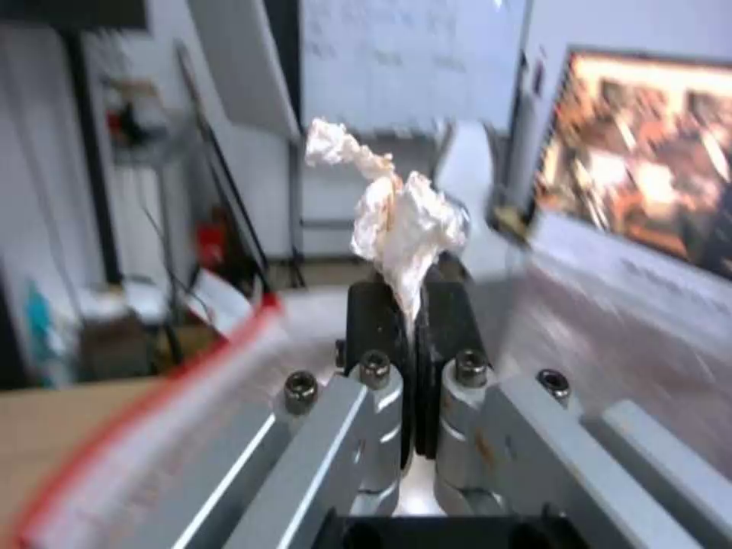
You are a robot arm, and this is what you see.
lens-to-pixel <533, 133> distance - 2.99 m.
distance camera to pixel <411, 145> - 2.93 m.
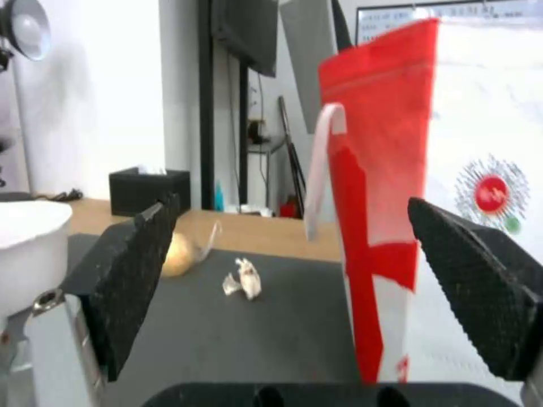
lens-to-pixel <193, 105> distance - 1.07 m.
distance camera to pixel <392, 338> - 0.24 m.
